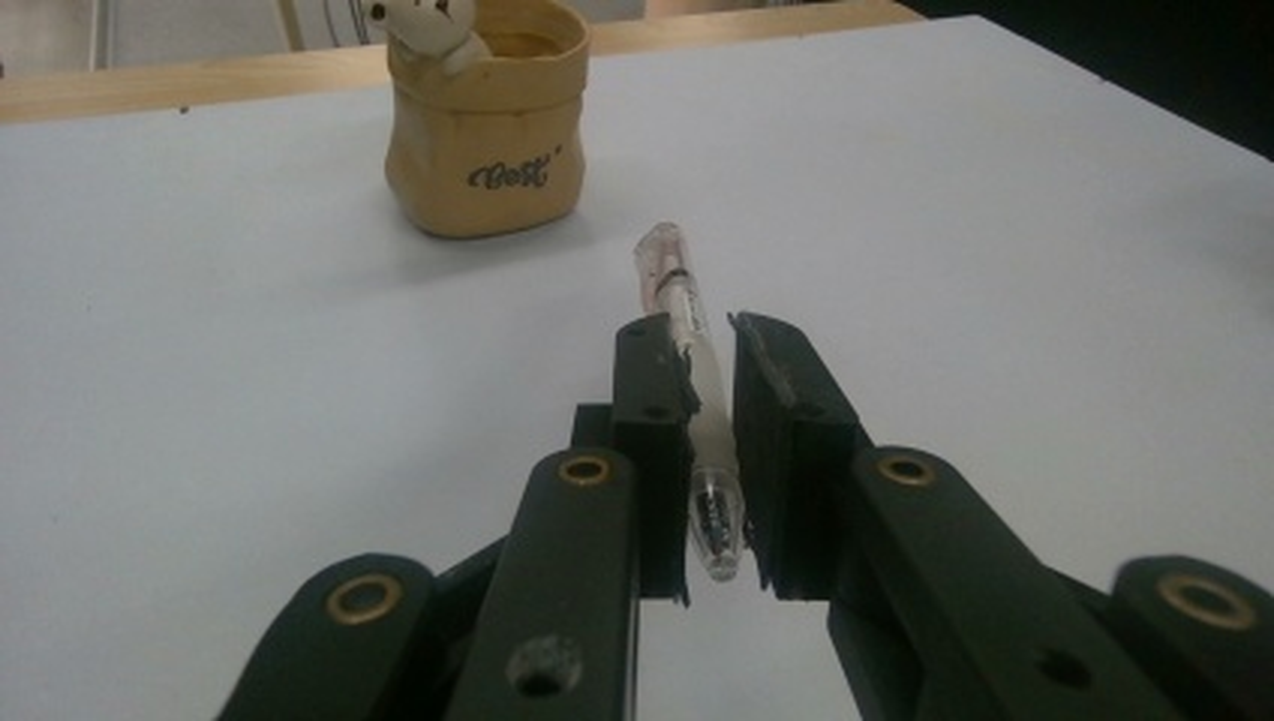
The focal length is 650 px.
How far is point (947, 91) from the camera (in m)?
0.443
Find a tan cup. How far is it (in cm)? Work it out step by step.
Position in the image: (485, 160)
Opposite edges: (396, 116), (579, 120)
Size in the image = √((579 - 396)² + (120 - 116)²) = 183 px
Physical size ≈ 7.0 cm
Depth = focal length × physical size / size in the image = 650 × 7.0 / 183 = 24.9 cm
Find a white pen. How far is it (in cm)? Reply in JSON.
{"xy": [719, 458], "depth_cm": 9.6}
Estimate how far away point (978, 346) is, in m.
0.268
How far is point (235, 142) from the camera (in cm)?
31.3
